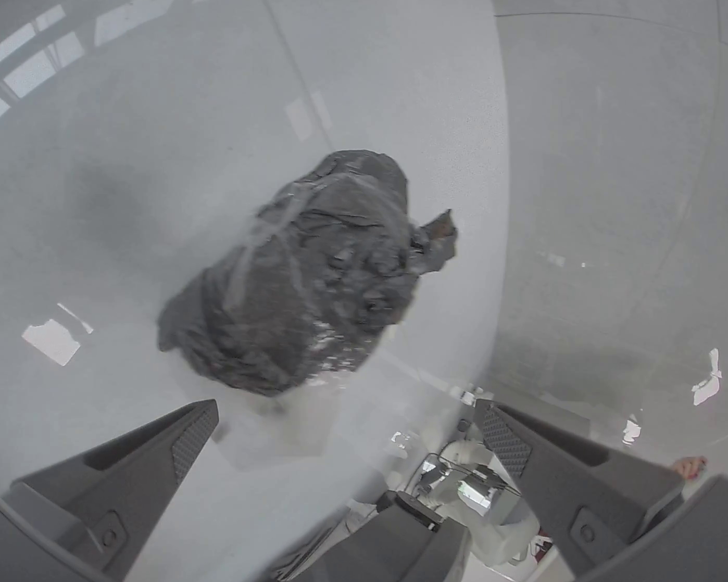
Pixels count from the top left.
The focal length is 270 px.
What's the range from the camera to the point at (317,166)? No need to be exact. 15 centimeters.
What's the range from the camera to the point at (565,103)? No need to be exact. 36 centimeters.
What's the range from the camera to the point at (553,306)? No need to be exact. 73 centimeters.
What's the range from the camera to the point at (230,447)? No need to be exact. 18 centimeters.
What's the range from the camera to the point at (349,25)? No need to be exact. 13 centimeters.
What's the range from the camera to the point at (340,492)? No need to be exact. 39 centimeters.
